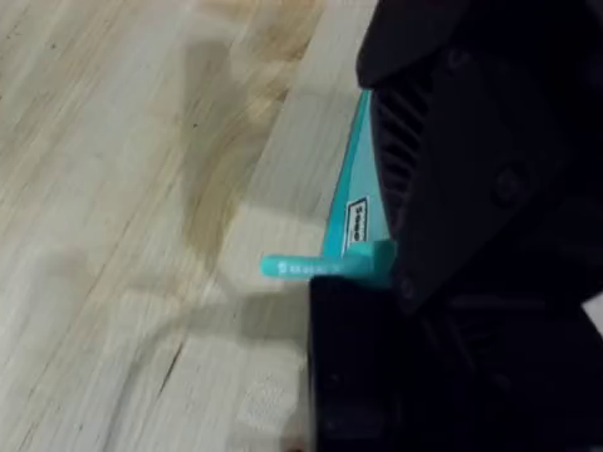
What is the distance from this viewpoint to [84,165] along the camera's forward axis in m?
0.304

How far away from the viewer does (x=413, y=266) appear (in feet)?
0.367

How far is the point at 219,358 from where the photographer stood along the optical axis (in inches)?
10.13

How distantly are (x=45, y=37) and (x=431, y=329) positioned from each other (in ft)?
1.174

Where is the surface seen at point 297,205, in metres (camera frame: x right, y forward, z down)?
(-0.003, 0.287, -0.013)

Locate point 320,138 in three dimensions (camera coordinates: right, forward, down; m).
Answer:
(0.013, 0.302, -0.057)

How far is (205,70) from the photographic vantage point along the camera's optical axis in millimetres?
324

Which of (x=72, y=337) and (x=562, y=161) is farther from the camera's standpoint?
(x=72, y=337)

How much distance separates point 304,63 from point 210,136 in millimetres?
85

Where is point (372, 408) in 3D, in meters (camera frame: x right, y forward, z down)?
(0.019, 0.119, 0.048)

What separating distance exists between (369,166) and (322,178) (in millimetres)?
78

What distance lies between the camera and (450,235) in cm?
8.7

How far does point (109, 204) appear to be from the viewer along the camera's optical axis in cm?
29.3

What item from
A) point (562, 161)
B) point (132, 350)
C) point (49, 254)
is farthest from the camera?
point (49, 254)

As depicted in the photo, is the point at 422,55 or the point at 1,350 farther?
the point at 1,350

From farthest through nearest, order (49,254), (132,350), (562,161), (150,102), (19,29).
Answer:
(19,29), (150,102), (49,254), (132,350), (562,161)

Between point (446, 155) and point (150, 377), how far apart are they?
21.8 centimetres

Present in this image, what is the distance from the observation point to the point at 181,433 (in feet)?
0.804

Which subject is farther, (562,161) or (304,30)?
(304,30)

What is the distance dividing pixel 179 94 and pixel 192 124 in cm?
2.7

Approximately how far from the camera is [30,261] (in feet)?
0.926

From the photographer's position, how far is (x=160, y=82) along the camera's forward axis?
0.323 metres

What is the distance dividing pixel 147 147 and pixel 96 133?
3.9 cm
